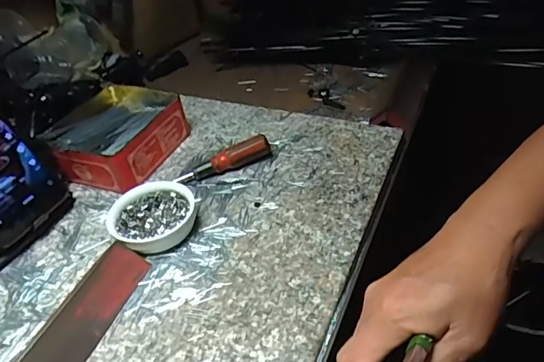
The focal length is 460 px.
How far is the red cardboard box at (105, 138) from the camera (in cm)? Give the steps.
Opposite edges: (66, 176), (179, 95)
Real span ≈ 15.1 cm
Span in the image = sqrt((179 - 66)^2 + (176 - 95)^2) = 139 px
Depth = focal length * real span / span in the image = 460 * 15.1 / 139 = 50.0 cm
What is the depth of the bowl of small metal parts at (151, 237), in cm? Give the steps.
Opposite edges: (106, 217), (196, 217)
Real span ≈ 7.9 cm
Span in the image = 196 - 106 = 90 px
Depth = focal length * real span / span in the image = 460 * 7.9 / 90 = 40.4 cm
